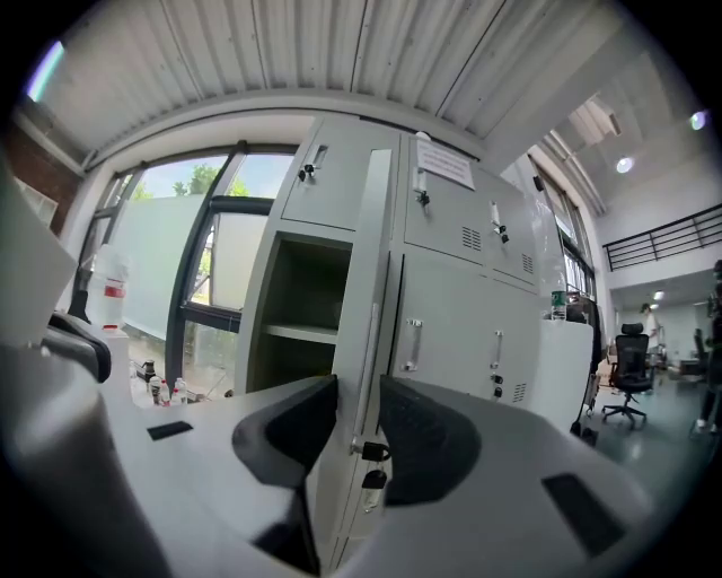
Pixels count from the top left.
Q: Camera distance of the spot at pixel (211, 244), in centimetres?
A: 106.8 cm.
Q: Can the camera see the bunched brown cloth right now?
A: No.
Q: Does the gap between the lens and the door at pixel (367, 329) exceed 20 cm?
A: No.
